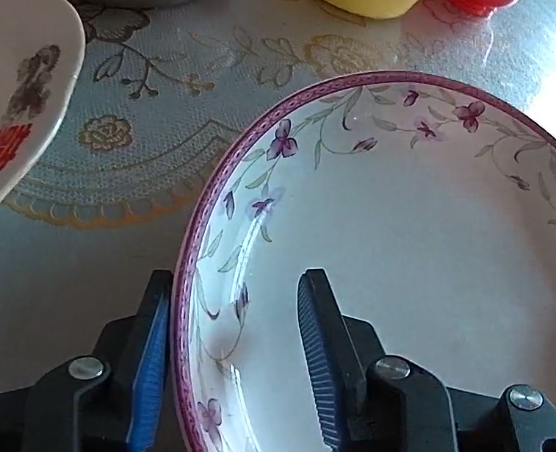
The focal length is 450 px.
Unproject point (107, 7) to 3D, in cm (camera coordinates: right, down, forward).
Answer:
(-9.3, -11.8, 21.3)

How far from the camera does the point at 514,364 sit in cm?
15.7

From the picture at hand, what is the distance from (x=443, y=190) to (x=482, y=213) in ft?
0.074

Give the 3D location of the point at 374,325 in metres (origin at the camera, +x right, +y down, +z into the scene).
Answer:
(0.034, 0.035, 0.152)

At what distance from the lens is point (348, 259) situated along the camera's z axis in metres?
0.162

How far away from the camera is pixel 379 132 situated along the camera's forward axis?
18.5 cm

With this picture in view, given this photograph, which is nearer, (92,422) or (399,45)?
(92,422)

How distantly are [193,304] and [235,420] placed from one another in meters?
0.036

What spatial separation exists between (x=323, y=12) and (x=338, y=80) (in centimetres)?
11.9

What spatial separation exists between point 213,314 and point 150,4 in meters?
0.170

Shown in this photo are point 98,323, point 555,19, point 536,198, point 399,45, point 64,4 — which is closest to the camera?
point 98,323

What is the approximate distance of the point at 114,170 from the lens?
16.2 centimetres

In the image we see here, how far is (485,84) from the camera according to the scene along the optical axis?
269 millimetres

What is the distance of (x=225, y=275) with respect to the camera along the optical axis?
13.7cm

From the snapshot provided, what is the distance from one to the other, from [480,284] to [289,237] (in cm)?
8.4

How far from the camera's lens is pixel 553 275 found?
0.593 feet

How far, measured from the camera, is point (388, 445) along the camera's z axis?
0.070m

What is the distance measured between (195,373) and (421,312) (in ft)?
0.292

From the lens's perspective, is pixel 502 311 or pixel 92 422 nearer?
pixel 92 422

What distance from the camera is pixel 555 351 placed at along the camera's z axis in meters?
0.162

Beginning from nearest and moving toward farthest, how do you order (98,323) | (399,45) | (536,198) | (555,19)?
(98,323), (536,198), (399,45), (555,19)

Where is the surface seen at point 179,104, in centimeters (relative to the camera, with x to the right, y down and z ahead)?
(-4.3, -5.2, 18.8)

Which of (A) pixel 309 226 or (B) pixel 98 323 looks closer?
(B) pixel 98 323
